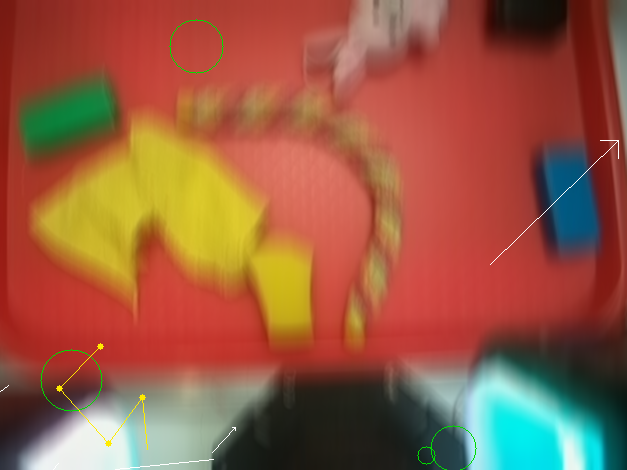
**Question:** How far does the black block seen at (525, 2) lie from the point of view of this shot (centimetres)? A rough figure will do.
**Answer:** 28 cm

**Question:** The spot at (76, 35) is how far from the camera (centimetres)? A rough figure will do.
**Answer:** 29 cm

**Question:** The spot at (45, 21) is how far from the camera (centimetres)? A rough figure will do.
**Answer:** 29 cm

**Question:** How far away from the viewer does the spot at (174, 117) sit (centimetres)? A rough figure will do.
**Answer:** 29 cm

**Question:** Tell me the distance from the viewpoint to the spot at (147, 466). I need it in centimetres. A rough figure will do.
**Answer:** 27 cm

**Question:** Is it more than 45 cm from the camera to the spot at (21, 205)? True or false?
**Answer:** false

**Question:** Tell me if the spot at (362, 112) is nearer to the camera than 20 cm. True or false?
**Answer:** false

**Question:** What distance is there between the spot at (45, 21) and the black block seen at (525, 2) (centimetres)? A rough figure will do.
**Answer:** 31 cm

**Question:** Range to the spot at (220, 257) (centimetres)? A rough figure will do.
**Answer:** 27 cm

